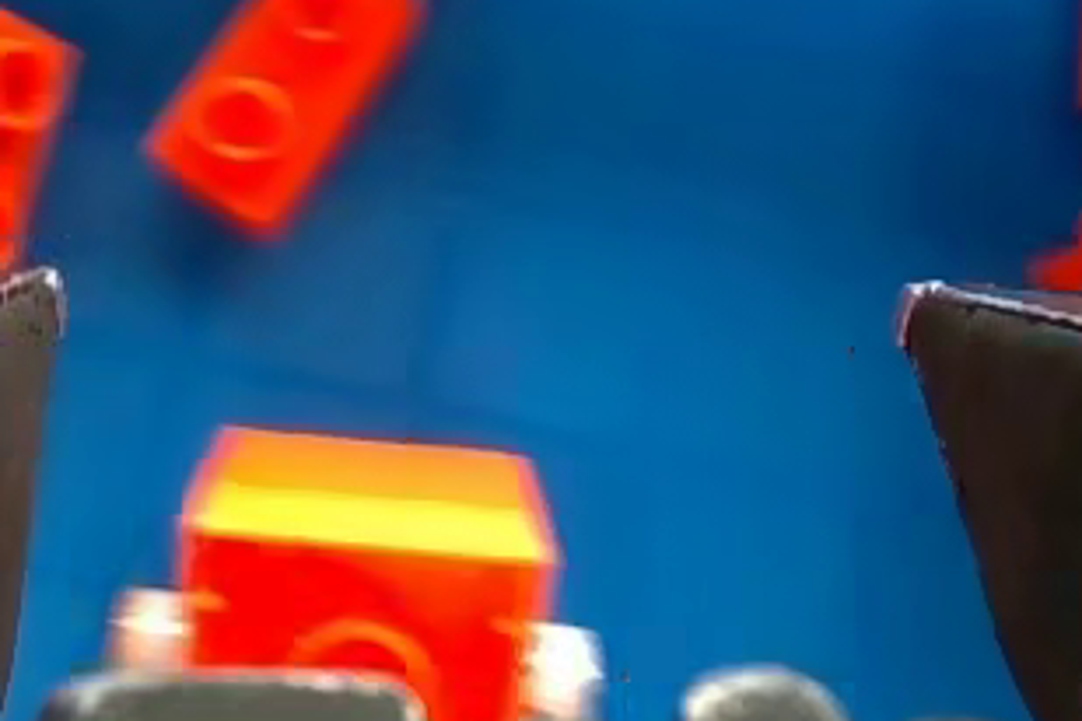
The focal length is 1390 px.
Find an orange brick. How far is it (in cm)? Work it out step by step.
Location: (393, 561)
Endpoints: (185, 540), (527, 631)
Size in pixels = √((527 − 185)² + (631 − 540)²) = 354 px
Physical size ≈ 3.1 cm
Distance from the camera = focal length × physical size ÷ size in pixels = 1390 × 3.1 ÷ 354 = 12.2 cm
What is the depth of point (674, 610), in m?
0.166
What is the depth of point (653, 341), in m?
0.173
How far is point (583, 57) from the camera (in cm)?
17.9
